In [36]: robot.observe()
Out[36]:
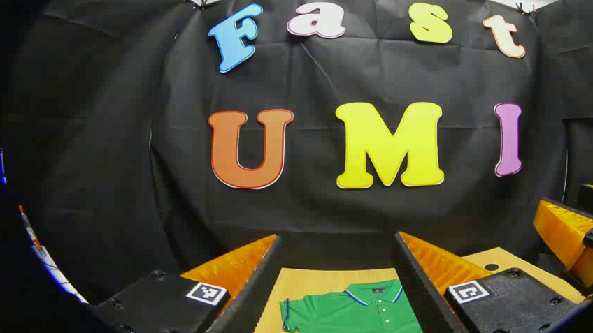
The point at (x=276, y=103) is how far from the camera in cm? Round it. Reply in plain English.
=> 69 centimeters from the camera.
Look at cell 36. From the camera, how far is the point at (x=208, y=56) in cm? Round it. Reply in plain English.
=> The depth is 75 centimeters.
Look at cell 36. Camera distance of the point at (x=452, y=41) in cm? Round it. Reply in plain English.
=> Somewhere near 56 centimeters.
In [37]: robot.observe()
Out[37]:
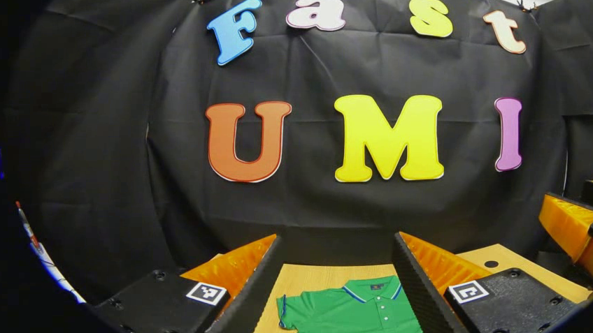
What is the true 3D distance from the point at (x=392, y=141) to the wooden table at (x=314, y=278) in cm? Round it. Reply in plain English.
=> Approximately 52 centimeters.
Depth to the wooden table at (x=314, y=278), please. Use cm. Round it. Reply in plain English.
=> Somewhere near 58 centimeters.
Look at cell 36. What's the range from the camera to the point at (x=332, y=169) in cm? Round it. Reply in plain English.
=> It's 65 centimeters away.
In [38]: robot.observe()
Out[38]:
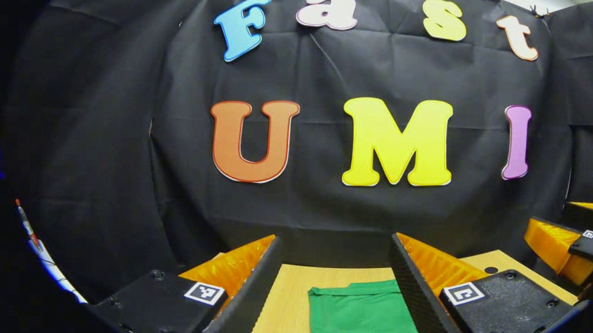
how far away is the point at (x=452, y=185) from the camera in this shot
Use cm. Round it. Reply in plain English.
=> It's about 56 centimeters away.
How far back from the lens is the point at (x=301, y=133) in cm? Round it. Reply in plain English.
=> The depth is 65 centimeters.
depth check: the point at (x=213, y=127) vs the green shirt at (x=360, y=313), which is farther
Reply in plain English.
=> It's the point at (x=213, y=127).
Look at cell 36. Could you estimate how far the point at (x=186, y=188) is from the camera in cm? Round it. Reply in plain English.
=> 74 centimeters, roughly.
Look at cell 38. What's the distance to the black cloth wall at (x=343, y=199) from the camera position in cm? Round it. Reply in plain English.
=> Roughly 63 centimeters.
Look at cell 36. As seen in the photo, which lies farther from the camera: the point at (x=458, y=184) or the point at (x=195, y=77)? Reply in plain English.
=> The point at (x=195, y=77) is deeper.
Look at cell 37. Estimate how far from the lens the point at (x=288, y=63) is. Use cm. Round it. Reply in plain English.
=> Roughly 66 centimeters from the viewpoint.
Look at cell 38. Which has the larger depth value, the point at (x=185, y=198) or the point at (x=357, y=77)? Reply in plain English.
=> The point at (x=185, y=198) lies farther out.
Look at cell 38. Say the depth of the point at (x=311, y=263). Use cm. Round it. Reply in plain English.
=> Around 67 centimeters.
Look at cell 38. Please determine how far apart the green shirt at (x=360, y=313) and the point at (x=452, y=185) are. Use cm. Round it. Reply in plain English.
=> It's about 50 centimeters.
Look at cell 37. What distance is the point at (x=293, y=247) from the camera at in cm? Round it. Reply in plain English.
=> 68 centimeters.
